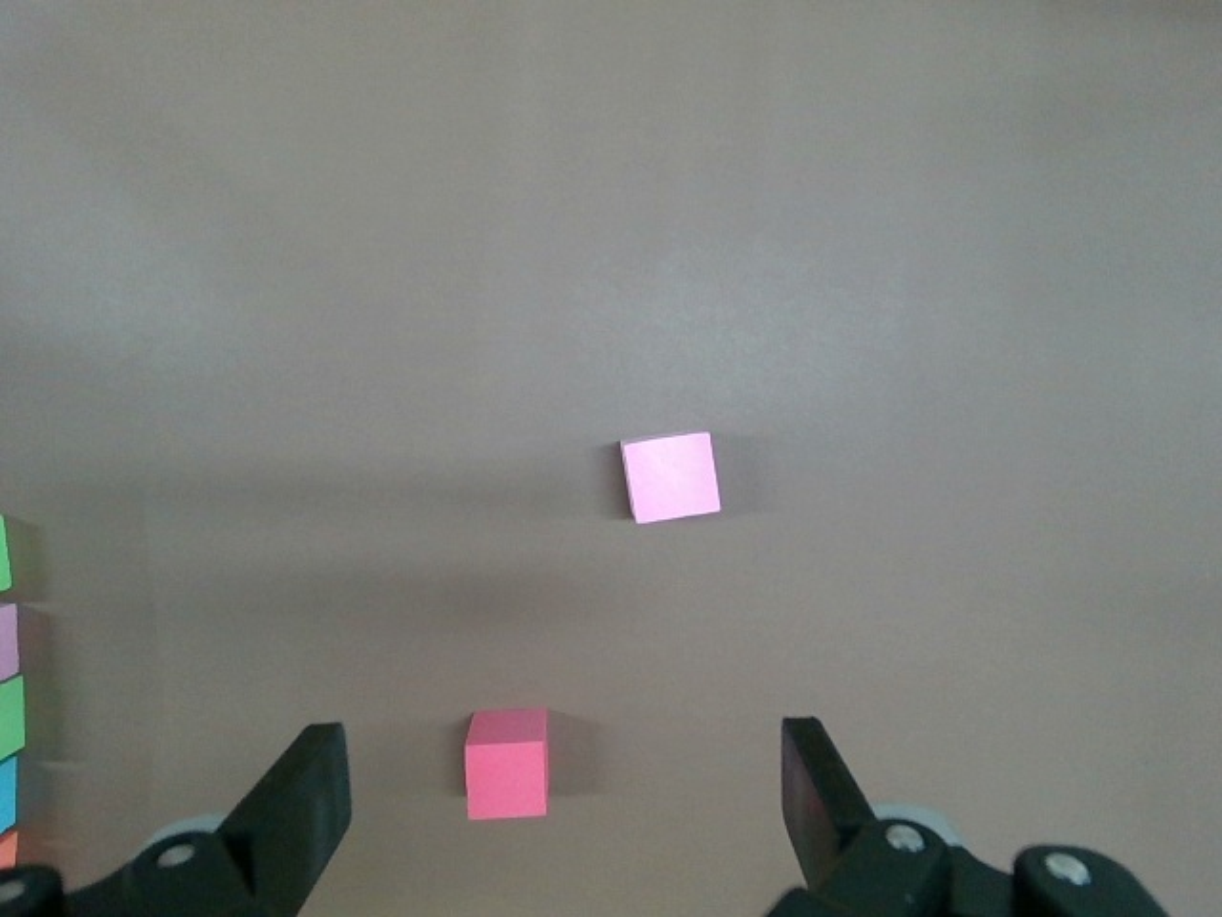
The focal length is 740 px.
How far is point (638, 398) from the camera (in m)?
0.590
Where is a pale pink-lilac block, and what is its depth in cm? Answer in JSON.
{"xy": [10, 631], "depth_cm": 58.7}
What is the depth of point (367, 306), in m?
0.579
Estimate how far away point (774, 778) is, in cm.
61.8
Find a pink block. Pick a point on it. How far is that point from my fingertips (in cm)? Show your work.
Where the fingertips would meet: at (566, 730), depth ≈ 16.4 cm
Pink block: at (506, 740), depth ≈ 56.0 cm
Forward = object depth - fingertip depth = 56.0 - 16.4 = 39.6 cm
Right of the fingertips ≈ -7.2 cm
Down from the fingertips ≈ 15.2 cm
Total distance = sqrt(forward^2 + right^2 + down^2) = sqrt(39.6^2 + (-7.2)^2 + 15.2^2) = 43.0 cm
